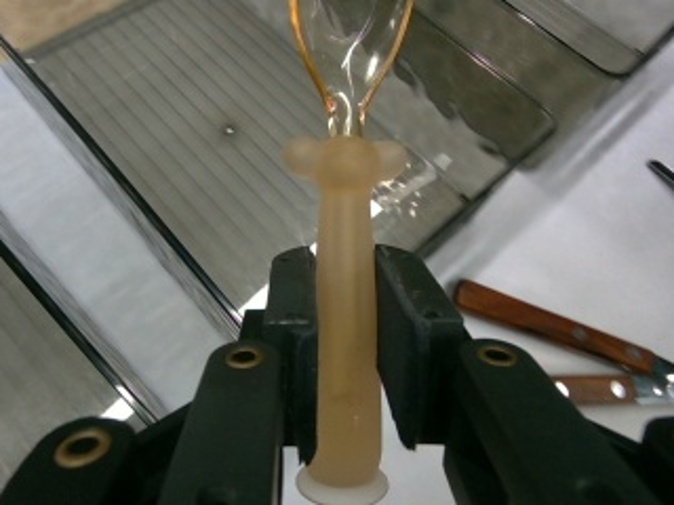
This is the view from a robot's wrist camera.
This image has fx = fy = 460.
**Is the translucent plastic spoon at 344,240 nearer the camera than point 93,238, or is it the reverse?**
translucent plastic spoon at 344,240

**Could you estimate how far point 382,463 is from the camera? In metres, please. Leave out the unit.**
0.200

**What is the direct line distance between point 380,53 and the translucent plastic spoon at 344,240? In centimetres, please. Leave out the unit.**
3.7

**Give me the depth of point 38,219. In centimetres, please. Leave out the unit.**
22.1

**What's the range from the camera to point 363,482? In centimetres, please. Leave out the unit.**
9.6

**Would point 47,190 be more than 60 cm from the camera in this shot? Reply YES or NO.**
NO

